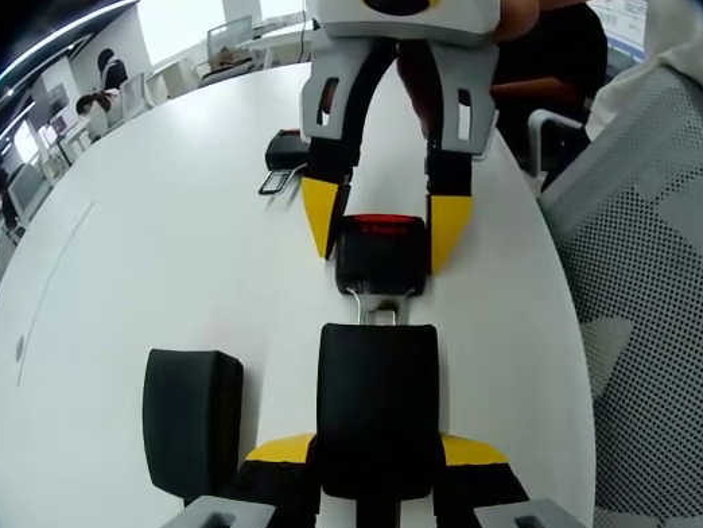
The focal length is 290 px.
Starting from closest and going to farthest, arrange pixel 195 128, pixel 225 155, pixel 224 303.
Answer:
pixel 224 303, pixel 225 155, pixel 195 128

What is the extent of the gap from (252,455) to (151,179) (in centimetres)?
33.9

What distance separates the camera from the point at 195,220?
0.706 feet

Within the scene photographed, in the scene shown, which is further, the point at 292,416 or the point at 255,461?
the point at 292,416

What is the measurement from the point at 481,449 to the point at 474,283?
103mm

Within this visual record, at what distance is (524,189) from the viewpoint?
215 mm

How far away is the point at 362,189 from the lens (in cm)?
21.7

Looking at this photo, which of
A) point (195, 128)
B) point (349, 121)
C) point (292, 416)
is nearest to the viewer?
point (292, 416)

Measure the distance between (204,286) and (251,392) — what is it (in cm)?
8.2

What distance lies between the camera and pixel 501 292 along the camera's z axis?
0.15 m

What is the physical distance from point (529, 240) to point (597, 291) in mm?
68

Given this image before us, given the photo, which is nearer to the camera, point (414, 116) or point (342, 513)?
point (342, 513)

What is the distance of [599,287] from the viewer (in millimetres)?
151

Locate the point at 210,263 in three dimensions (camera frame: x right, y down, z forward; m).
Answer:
(-0.100, -0.003, 0.185)

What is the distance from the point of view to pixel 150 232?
21.7cm

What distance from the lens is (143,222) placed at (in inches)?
8.94

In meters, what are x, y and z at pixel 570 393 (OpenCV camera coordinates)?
(0.123, 0.070, 0.113)

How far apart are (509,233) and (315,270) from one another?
138mm

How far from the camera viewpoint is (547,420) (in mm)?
107

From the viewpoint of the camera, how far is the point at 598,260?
0.15m

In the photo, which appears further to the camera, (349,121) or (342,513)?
(349,121)

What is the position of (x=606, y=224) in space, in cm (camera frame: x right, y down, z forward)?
(18.8, -3.8, 14.9)

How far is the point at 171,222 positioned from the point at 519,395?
11.38 inches
